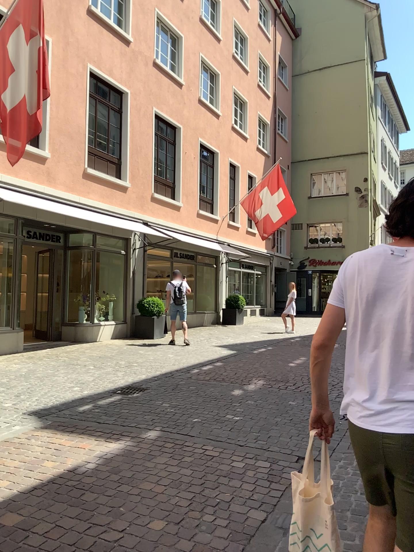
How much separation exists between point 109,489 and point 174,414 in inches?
71.2

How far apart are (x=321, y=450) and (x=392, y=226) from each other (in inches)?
34.0

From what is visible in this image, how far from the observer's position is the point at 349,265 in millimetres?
1531

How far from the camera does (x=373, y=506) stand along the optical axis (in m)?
1.55

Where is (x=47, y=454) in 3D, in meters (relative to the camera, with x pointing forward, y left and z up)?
(3.63, 1.27, -1.42)

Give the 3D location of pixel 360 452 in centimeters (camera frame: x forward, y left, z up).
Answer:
(145, -48, -56)

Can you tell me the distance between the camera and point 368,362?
4.75 ft

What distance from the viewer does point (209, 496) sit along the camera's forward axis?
120 inches

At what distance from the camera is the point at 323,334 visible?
1.57 meters

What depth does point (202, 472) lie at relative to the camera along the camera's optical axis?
3416 millimetres

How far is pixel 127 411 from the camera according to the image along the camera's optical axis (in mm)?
4918

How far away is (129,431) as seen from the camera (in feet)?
14.0

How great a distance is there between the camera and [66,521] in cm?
265

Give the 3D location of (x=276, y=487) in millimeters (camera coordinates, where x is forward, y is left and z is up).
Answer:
(3242, -480, -1500)

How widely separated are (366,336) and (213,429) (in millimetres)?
3254
